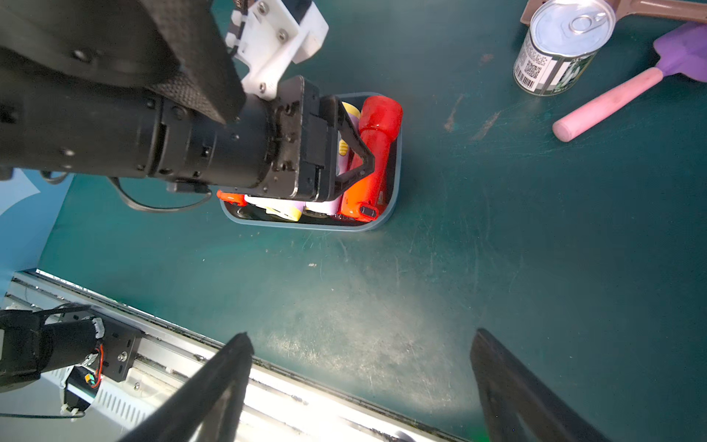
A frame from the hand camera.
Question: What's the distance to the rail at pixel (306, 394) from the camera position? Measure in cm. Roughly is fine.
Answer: approx. 31 cm

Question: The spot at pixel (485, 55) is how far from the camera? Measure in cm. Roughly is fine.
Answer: approx. 35 cm

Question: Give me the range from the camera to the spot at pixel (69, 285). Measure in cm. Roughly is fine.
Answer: approx. 46 cm

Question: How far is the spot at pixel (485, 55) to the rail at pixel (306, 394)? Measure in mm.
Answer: approx. 485 mm

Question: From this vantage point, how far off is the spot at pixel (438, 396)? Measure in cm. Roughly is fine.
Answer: approx. 27 cm

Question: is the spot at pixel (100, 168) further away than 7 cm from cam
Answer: yes

